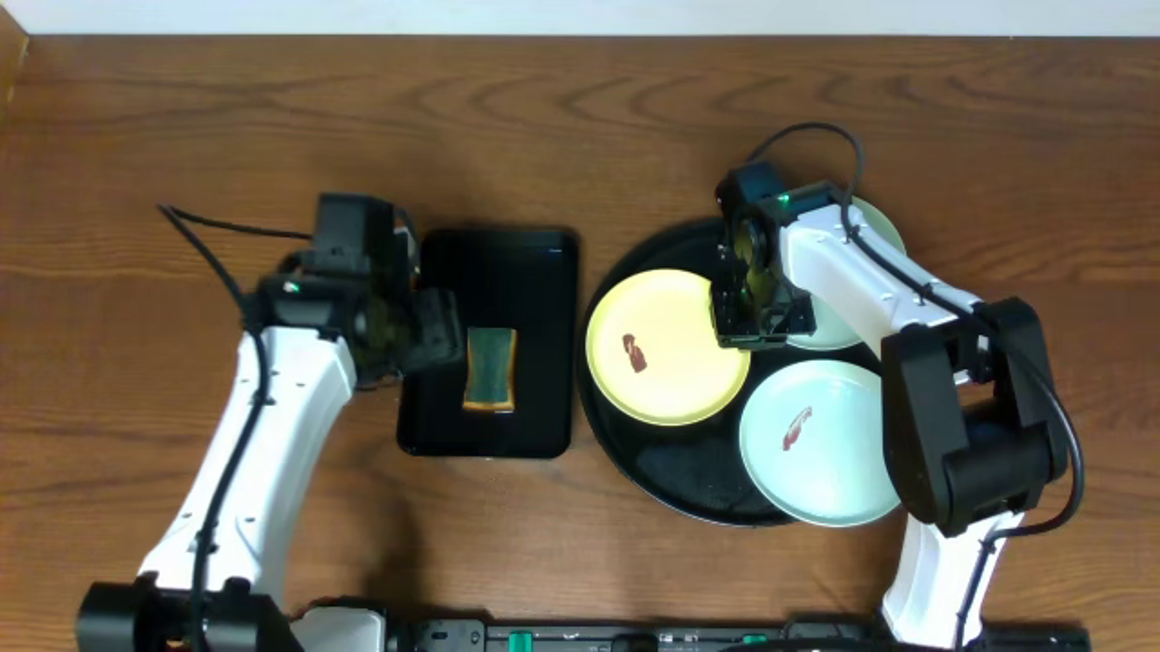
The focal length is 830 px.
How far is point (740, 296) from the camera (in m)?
0.82
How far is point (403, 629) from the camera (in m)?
0.71
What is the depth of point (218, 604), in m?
0.41
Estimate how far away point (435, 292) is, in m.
0.73
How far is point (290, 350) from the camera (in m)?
0.52
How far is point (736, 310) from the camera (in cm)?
83.8
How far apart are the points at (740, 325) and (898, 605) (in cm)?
30.0
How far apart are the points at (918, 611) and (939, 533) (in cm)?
12.8
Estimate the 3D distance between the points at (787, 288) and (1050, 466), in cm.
29.0
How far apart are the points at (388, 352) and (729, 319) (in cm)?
35.0
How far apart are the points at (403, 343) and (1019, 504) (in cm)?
47.0
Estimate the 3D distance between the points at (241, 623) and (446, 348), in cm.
34.9
